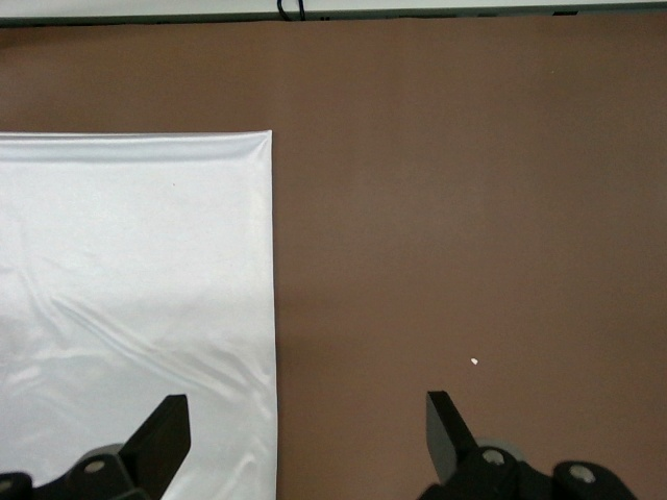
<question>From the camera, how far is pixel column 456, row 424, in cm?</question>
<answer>12.3 cm</answer>
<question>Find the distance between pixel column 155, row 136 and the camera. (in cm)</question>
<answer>52.1 cm</answer>
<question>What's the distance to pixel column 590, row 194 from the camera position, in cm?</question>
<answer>51.8 cm</answer>
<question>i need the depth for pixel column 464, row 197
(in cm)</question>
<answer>51.6 cm</answer>
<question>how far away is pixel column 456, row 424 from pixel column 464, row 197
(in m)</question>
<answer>0.431 m</answer>
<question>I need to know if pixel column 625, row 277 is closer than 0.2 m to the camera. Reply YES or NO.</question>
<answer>NO</answer>
